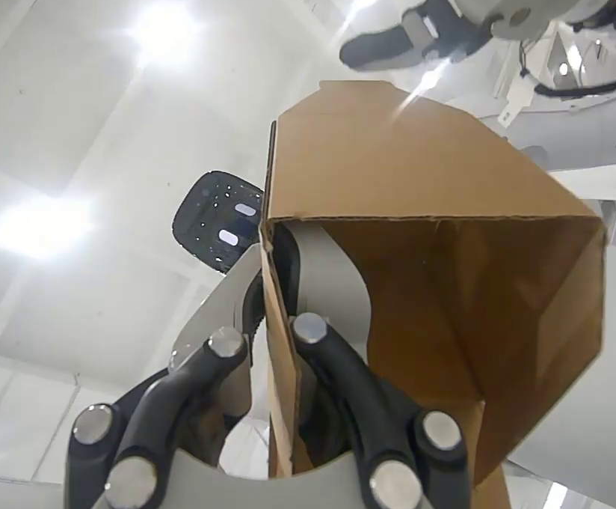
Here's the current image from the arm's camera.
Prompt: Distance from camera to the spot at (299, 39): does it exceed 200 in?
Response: no

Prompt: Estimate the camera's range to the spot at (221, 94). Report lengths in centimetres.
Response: ~385.8 cm

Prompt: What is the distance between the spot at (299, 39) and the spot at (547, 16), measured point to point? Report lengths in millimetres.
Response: ~4402 mm

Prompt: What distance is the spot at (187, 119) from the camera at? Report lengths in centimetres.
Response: ~381.9 cm

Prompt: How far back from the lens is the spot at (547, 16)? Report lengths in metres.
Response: ~0.196 m

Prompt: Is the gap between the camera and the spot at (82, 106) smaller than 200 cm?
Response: no

